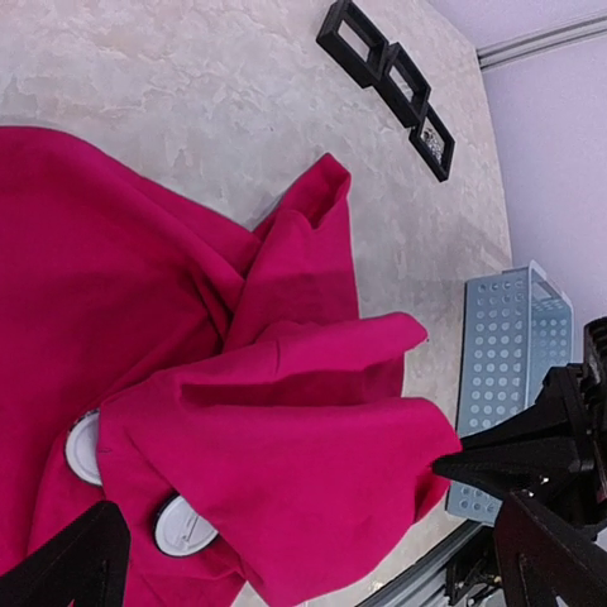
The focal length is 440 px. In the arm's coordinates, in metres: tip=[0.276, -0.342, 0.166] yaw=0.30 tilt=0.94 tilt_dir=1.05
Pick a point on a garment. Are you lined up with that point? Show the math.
Garment: pixel (68, 290)
Going straight down, the gripper lands at: (303, 528)
Gap right in the image ≈ -0.015 m
Gap up in the image ≈ 0.073 m
Image right, in the arm's axes = (cos(yaw), sin(yaw)) = (cos(0.30), sin(0.30)) = (0.955, 0.296)
Image up, in the arm's axes = (-sin(yaw), cos(yaw)) = (-0.296, 0.955)
Move = gap right × image right + gap up × image up = -0.015 × (0.955, 0.296) + 0.073 × (-0.296, 0.955) = (-0.036, 0.065) m
Target = tip + move = (0.276, -0.342) + (-0.036, 0.065) = (0.240, -0.277) m
Distance to move = √((-0.036)² + 0.065²) = 0.074 m
Lined up (within 0.02 m)? 0.074 ≥ 0.02, so no
